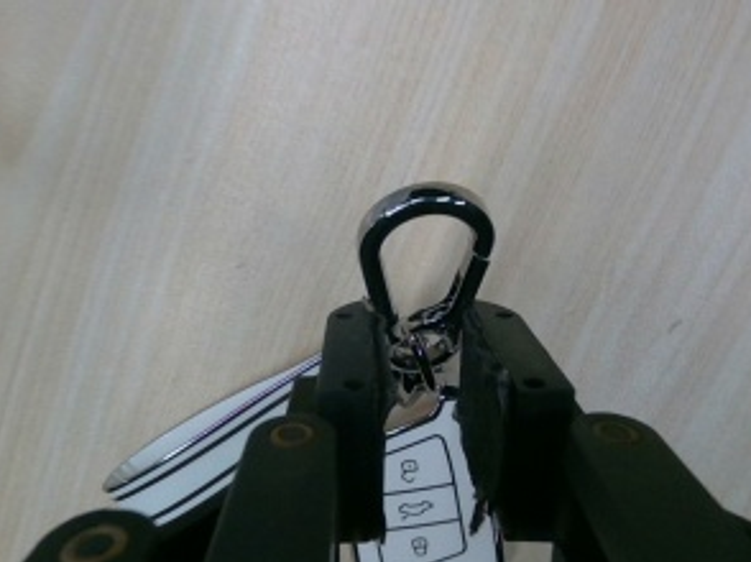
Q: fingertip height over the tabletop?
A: 4.1 cm
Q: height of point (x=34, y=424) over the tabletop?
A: 0.0 cm
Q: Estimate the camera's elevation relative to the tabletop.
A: 15.3 cm
